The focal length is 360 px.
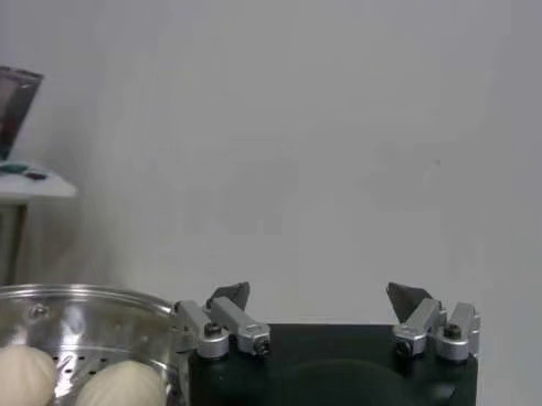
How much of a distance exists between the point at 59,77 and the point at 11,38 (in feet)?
0.73

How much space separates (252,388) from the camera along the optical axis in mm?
127

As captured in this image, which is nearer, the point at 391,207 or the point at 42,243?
the point at 391,207

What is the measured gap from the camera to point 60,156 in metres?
1.28

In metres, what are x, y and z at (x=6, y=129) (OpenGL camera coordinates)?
(-0.737, 0.205, -1.075)

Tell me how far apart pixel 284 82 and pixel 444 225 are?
0.35m

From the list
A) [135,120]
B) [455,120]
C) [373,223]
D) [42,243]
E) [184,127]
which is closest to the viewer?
[455,120]

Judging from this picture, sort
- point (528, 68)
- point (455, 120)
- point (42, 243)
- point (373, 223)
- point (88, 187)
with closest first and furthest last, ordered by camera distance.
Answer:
point (528, 68) < point (455, 120) < point (373, 223) < point (88, 187) < point (42, 243)

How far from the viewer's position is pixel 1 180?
33.88 inches

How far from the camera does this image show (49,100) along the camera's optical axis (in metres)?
1.33

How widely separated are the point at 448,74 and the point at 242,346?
41.1cm

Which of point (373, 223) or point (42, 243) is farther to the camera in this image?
point (42, 243)

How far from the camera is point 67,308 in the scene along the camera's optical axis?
1.404 feet

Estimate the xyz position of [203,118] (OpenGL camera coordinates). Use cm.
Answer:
(-13.6, 17.3, -75.8)

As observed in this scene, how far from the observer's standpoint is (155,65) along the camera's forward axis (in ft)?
2.98

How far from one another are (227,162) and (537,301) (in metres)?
0.53

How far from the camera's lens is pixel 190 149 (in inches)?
30.91

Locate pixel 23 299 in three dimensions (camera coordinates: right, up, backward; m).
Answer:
(-0.262, -0.103, -0.407)

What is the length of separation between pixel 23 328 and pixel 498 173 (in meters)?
0.54

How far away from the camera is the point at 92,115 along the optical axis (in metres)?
1.13

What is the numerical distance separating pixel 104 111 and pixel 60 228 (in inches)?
17.63

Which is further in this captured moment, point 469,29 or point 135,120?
point 135,120

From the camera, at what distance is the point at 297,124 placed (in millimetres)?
580
